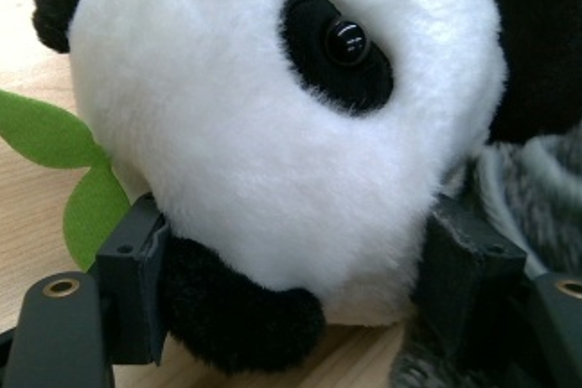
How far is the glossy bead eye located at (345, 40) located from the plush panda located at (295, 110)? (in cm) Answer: 2.0 centimeters
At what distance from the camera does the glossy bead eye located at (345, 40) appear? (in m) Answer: 0.088 meters
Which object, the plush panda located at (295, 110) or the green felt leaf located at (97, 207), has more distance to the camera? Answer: the green felt leaf
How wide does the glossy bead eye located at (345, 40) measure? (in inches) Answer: 0.4 inches
